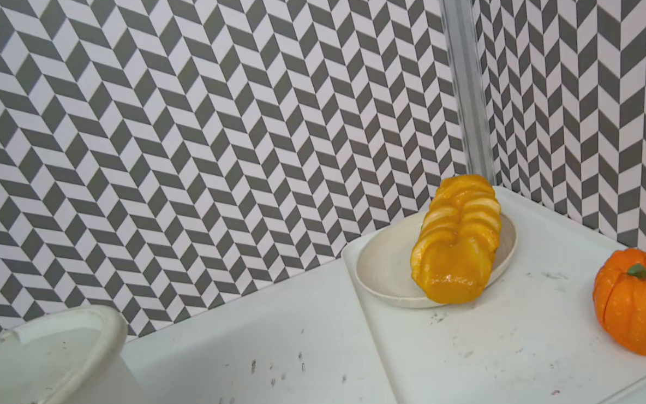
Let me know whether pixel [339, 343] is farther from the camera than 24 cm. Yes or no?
yes
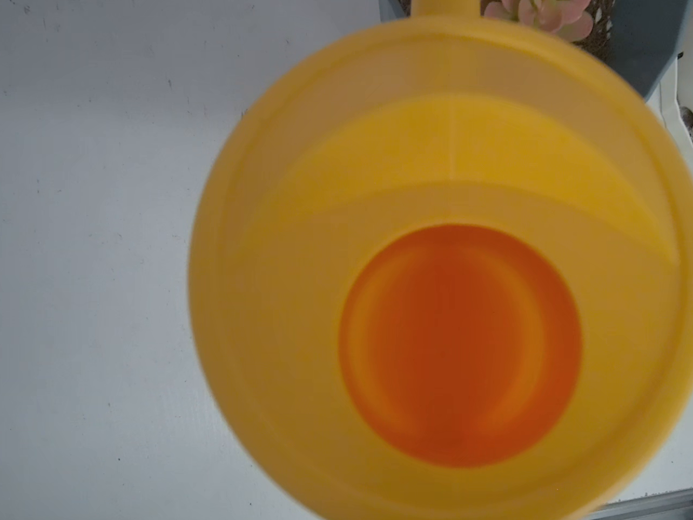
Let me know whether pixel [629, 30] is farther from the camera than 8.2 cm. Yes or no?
yes
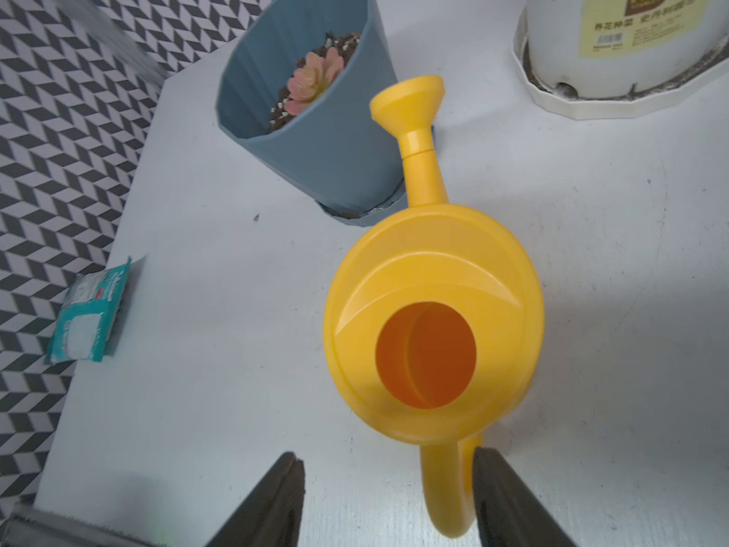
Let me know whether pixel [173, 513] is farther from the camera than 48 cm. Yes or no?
no
